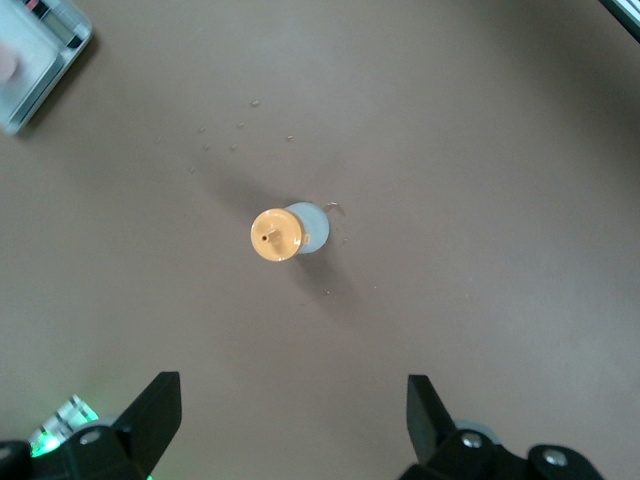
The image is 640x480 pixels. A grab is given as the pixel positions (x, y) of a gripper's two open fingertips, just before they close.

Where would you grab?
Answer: [[273, 199], [293, 266]]

